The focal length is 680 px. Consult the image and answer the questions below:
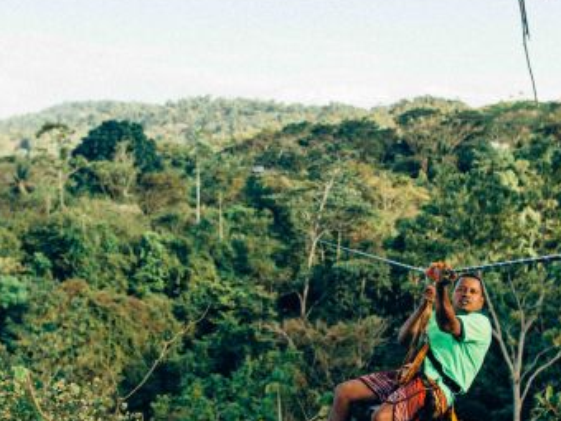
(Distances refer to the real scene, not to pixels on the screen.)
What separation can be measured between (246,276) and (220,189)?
37.4 feet

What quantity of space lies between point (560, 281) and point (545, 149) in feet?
10.3

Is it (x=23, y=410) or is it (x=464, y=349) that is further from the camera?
(x=23, y=410)

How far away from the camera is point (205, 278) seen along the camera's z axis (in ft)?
94.3

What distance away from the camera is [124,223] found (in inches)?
1247

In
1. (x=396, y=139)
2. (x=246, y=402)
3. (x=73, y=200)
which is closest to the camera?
(x=246, y=402)

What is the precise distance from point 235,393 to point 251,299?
6.96 metres

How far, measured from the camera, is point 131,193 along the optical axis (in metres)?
40.8

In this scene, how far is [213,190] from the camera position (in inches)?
1579

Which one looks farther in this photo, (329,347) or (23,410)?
(329,347)

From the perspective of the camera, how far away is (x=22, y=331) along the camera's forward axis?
2003cm

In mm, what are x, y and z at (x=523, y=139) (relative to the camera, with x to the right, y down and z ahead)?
(12333, -3595, 35160)

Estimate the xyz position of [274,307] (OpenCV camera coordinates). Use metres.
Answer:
(-0.24, 3.74, 26.17)

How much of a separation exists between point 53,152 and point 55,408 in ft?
119

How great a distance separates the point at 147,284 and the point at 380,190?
11529mm

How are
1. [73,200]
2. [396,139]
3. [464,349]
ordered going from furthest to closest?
[396,139]
[73,200]
[464,349]

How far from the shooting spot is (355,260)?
24.5m

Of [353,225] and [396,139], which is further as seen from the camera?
[396,139]

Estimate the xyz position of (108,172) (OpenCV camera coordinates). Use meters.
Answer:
(-10.26, -2.24, 40.16)

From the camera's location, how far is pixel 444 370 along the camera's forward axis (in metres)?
3.64

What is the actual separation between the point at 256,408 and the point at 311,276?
9178mm

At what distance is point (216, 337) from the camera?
81.6 ft

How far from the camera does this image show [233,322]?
24.9 m
